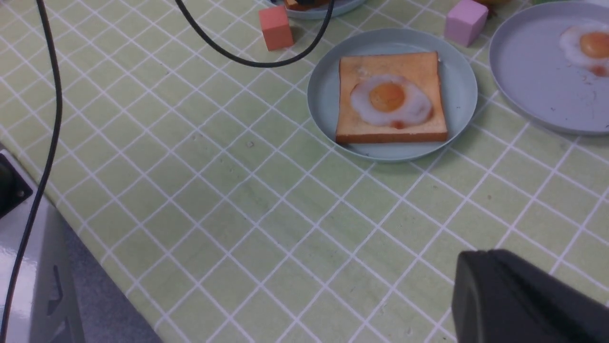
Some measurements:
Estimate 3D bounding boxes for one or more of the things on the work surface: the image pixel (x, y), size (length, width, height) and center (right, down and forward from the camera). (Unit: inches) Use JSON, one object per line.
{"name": "gray plate", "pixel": [459, 88], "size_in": [7.1, 7.0, 0.6], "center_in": [3.9, -3.6, 19.5]}

